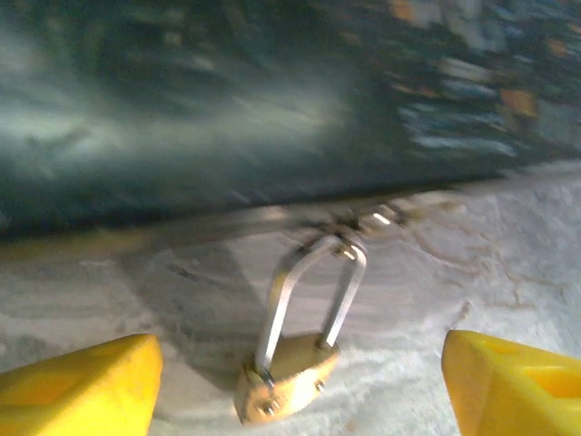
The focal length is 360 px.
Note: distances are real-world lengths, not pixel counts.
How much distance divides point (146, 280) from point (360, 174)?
87mm

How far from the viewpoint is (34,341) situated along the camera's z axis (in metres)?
0.09

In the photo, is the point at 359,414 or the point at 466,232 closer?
the point at 359,414

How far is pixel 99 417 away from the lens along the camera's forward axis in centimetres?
6.7

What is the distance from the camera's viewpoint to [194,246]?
117mm

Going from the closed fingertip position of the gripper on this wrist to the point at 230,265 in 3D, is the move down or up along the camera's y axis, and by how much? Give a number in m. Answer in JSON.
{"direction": "up", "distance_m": 0.019}

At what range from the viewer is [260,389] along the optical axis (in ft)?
0.32

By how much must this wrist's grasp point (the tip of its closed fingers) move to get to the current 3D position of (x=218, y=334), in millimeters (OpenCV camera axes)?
(-26, 3, 24)

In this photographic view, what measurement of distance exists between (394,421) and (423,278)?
6.2 centimetres

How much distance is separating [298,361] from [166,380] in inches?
1.60

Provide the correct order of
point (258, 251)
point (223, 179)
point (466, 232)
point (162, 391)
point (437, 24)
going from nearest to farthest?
point (223, 179)
point (437, 24)
point (162, 391)
point (258, 251)
point (466, 232)

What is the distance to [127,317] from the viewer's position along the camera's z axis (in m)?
0.10

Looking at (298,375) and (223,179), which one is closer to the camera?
(223,179)

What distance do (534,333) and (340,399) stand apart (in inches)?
5.50

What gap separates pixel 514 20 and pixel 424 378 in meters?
0.14

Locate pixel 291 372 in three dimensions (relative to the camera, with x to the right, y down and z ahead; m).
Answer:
(-0.001, 0.043, 0.100)

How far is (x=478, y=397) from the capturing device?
7.7 cm

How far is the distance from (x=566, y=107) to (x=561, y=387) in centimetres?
5.8

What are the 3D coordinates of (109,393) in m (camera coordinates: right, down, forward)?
(-0.037, 0.035, 0.070)

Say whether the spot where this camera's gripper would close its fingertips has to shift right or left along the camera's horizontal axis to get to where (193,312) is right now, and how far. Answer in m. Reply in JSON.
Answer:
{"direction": "left", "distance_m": 0.034}

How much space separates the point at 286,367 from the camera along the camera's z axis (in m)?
0.10

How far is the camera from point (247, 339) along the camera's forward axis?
12.1cm

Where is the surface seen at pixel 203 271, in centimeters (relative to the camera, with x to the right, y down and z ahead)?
(-3.0, 1.7, 11.7)

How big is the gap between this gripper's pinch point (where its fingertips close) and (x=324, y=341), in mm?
15

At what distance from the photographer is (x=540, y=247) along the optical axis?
0.22 meters

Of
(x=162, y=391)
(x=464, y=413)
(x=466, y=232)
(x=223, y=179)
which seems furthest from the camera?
(x=466, y=232)

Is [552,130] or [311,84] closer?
[311,84]
